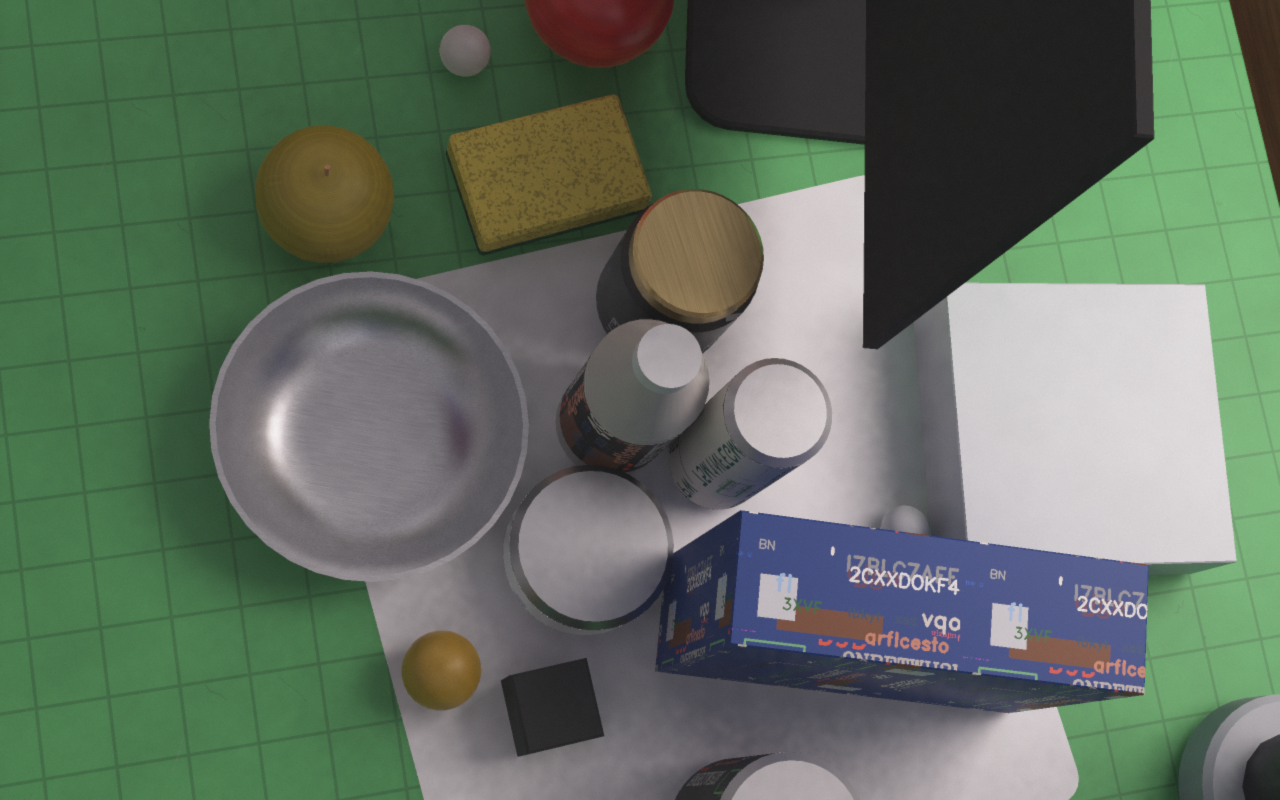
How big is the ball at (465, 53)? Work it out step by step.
Physical span ≈ 2.7 cm
Edge pixels: (465, 25), (465, 76)
Apparent span = 76 - 25 = 51 px
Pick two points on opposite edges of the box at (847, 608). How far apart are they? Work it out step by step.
Physical span ≈ 24.3 cm
Edge pixels: (664, 587), (1145, 643)
Apparent span = sqrt((1145 - 664)^2 + (643 - 587)^2) = 484 px
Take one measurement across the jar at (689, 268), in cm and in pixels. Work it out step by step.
Physical span ≈ 7.5 cm
Edge pixels: (613, 252), (758, 283)
Apparent span = sqrt((758 - 613)^2 + (283 - 252)^2) = 148 px
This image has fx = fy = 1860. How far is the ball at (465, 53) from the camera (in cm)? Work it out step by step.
Depth = focal length * physical span / apparent span = 1860 * 2.7 / 51 = 98.5 cm
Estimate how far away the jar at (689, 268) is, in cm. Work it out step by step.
Depth = focal length * physical span / apparent span = 1860 * 7.5 / 148 = 94.3 cm
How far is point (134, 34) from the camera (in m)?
0.992
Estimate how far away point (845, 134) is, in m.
1.049
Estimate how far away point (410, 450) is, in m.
0.968
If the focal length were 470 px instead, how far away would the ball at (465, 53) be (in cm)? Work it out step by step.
Depth = focal length * physical span / apparent span = 470 * 2.7 / 51 = 24.9 cm
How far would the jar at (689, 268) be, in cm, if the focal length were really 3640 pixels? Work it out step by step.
Depth = focal length * physical span / apparent span = 3640 * 7.5 / 148 = 184.5 cm
